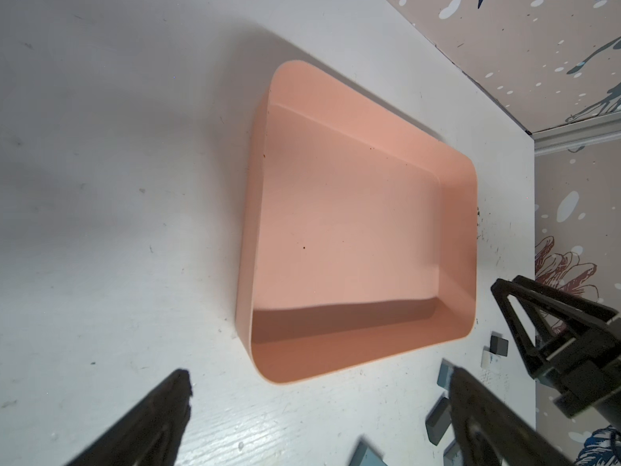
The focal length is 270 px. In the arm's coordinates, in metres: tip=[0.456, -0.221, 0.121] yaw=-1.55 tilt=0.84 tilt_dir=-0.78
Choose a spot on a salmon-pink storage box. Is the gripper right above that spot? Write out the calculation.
Salmon-pink storage box: pixel (360, 250)
Where the gripper would land: (220, 323)
Error right in the picture ≈ 0.125 m
Error up in the picture ≈ 0.044 m
Picture right, in the arm's axes = (cos(yaw), sin(yaw)) = (cos(-1.55), sin(-1.55)) = (0.021, -1.000)
Picture up, in the arm's axes = (-sin(yaw), cos(yaw)) = (1.000, 0.021)
Move = error right * picture right + error up * picture up = 0.125 * (0.021, -1.000) + 0.044 * (1.000, 0.021) = (0.047, -0.124) m
New position = tip + move = (0.456, -0.221) + (0.047, -0.124) = (0.503, -0.345) m
Length of the move = sqrt(0.047^2 + (-0.124)^2) = 0.133 m
Lined up (within 0.02 m)? 0.133 >= 0.02, so no
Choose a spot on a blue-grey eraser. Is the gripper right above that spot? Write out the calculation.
Blue-grey eraser: pixel (368, 458)
Where the gripper would land: (220, 323)
Error right in the picture ≈ 0.130 m
Error up in the picture ≈ -0.129 m
Picture right, in the arm's axes = (cos(yaw), sin(yaw)) = (cos(-1.55), sin(-1.55)) = (0.021, -1.000)
Picture up, in the arm's axes = (-sin(yaw), cos(yaw)) = (1.000, 0.021)
Move = error right * picture right + error up * picture up = 0.130 * (0.021, -1.000) + (-0.129) * (1.000, 0.021) = (-0.126, -0.133) m
New position = tip + move = (0.456, -0.221) + (-0.126, -0.133) = (0.330, -0.354) m
Length of the move = sqrt((-0.126)^2 + (-0.133)^2) = 0.183 m
Lined up (within 0.02 m)? 0.183 >= 0.02, so no
